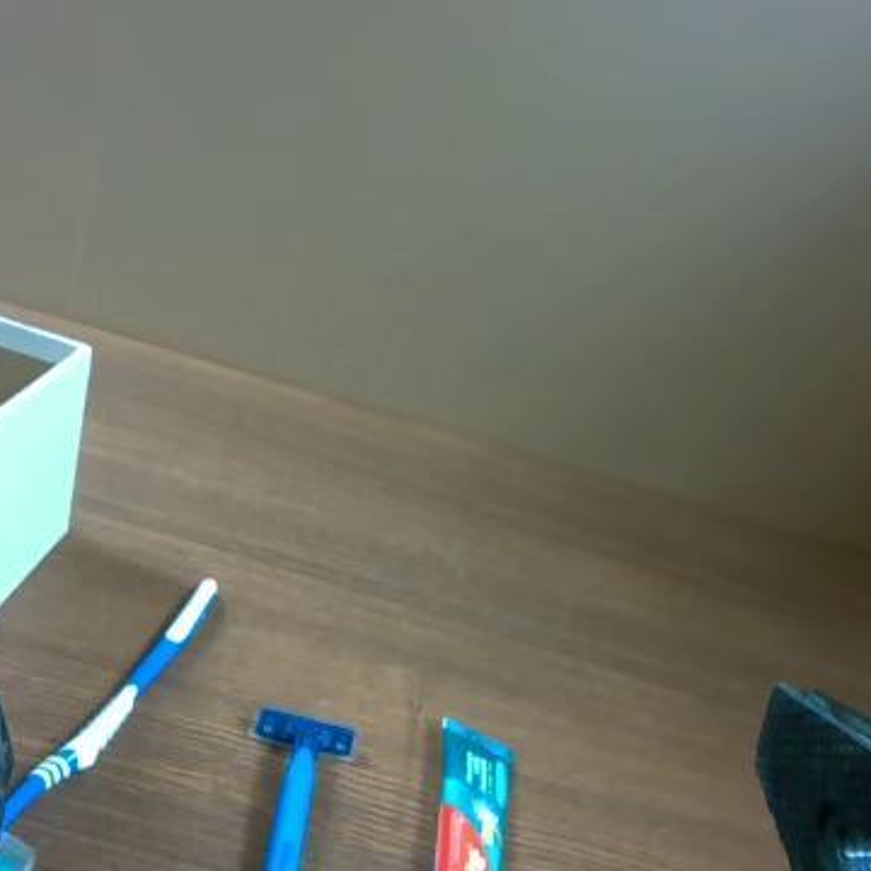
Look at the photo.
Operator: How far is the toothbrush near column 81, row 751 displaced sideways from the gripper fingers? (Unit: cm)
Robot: 11.4 cm left to line up with the toothbrush near column 81, row 751.
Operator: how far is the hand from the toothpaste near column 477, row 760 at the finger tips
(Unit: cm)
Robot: Distance is 25.5 cm.
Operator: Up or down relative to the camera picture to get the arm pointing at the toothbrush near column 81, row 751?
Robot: Down.
